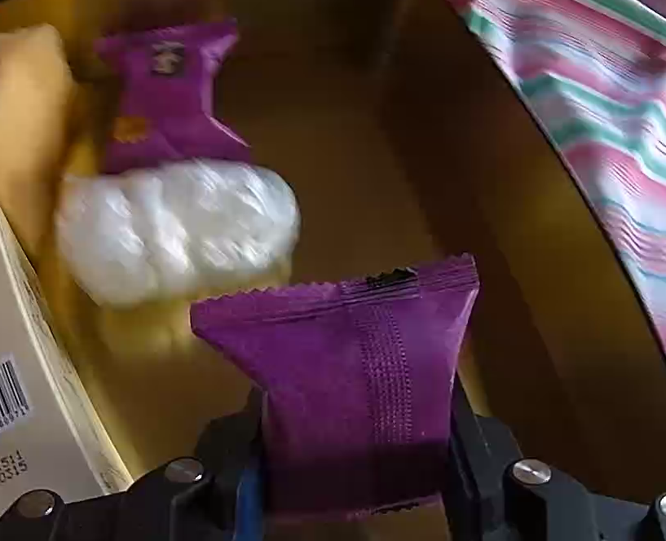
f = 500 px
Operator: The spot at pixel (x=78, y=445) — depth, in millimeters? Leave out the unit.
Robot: 86
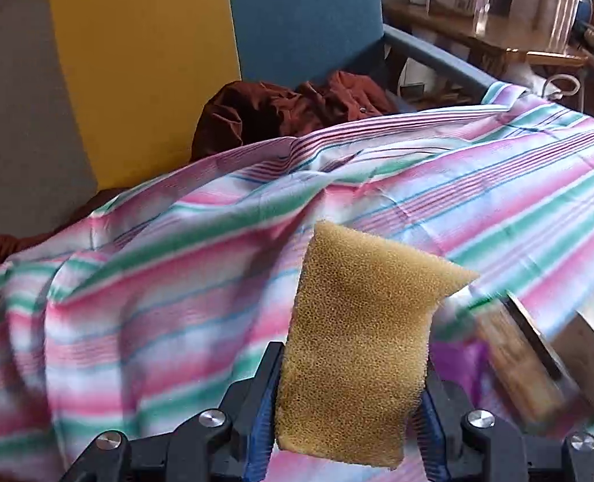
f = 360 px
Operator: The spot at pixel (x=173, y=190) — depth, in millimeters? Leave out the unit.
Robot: 366
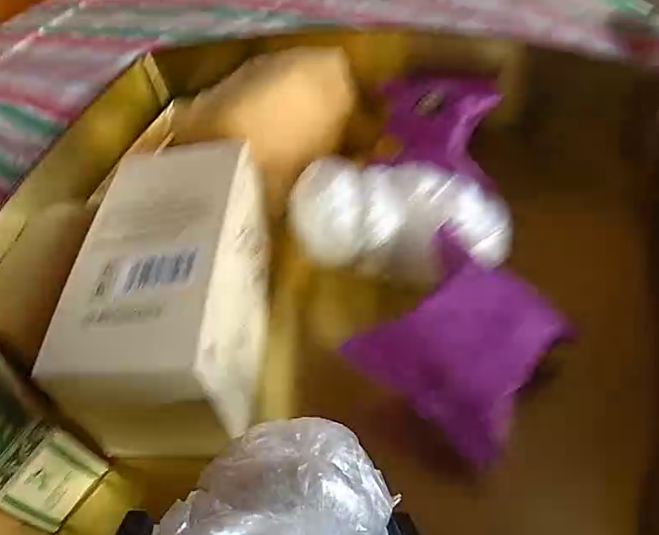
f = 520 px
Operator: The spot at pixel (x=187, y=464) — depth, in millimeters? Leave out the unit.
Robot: 153
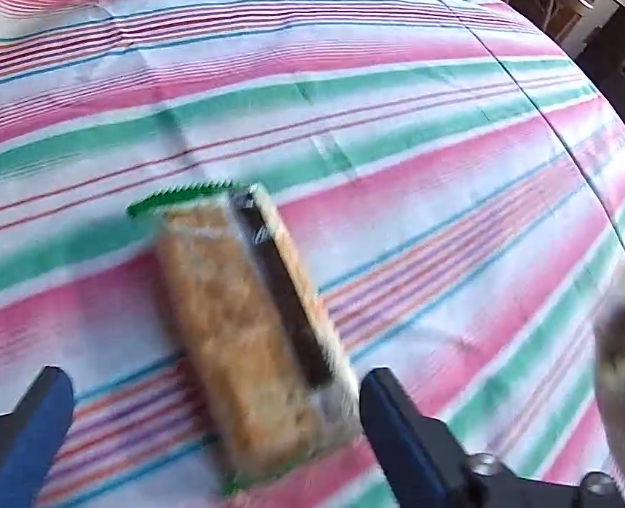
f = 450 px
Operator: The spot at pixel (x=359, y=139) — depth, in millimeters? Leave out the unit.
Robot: 230
